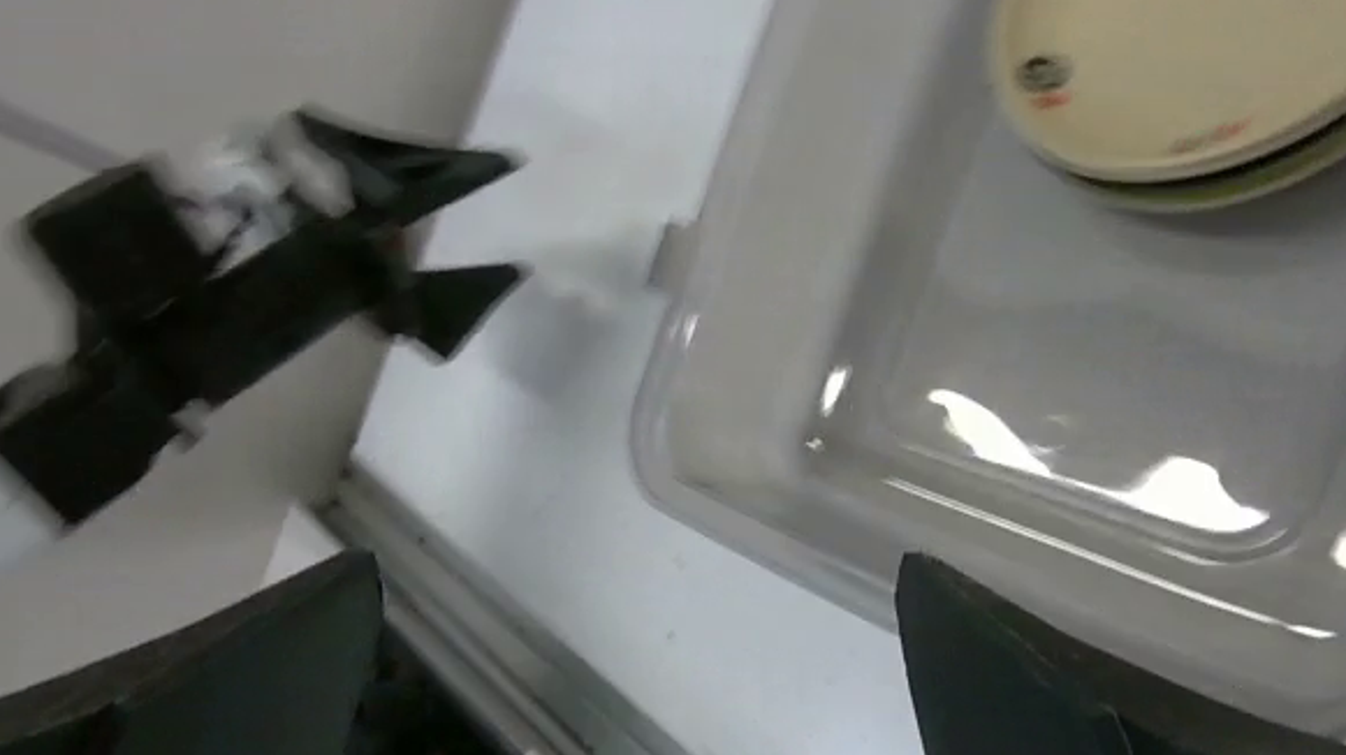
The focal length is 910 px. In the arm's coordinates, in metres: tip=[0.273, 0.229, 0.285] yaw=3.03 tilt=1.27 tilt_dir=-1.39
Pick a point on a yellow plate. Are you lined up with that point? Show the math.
Yellow plate: pixel (1171, 45)
Going straight down, the gripper lands at: (1153, 658)
Offset right in the image ≈ 0.052 m
Offset up in the image ≈ 0.213 m
Image right, in the arm's axes = (cos(yaw), sin(yaw)) = (cos(3.03), sin(3.03)) = (-0.994, 0.111)
Image up, in the arm's axes = (-sin(yaw), cos(yaw)) = (-0.111, -0.994)
Move = offset right × image right + offset up × image up = 0.052 × (-0.994, 0.111) + 0.213 × (-0.111, -0.994) = (-0.075, -0.206) m
Target = tip + move = (0.273, 0.229) + (-0.075, -0.206) = (0.198, 0.023) m
Length of the move = √((-0.075)² + (-0.206)²) = 0.219 m
Lined up (within 0.02 m)? 0.219 ≥ 0.02, so no
